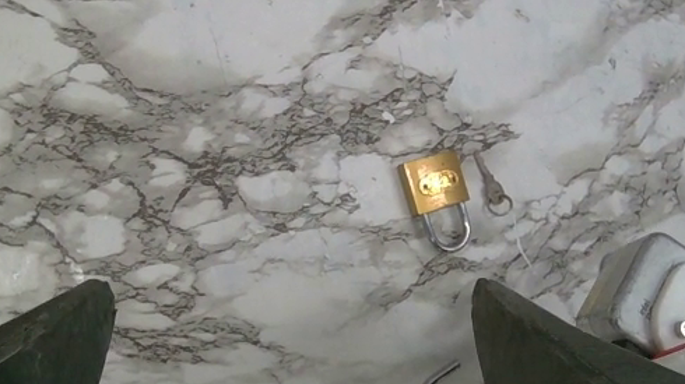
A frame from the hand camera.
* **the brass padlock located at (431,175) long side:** 5.7 centimeters
